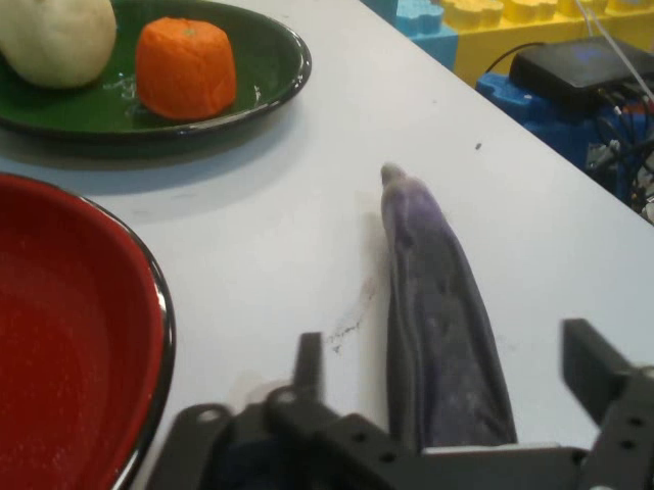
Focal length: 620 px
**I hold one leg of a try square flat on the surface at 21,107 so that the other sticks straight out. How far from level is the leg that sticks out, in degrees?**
Around 69°

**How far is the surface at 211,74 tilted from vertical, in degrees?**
Around 7°

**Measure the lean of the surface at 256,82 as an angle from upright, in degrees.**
Around 68°

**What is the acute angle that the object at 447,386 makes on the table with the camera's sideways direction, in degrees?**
Around 90°

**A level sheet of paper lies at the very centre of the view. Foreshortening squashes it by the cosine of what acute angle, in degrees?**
Around 51°

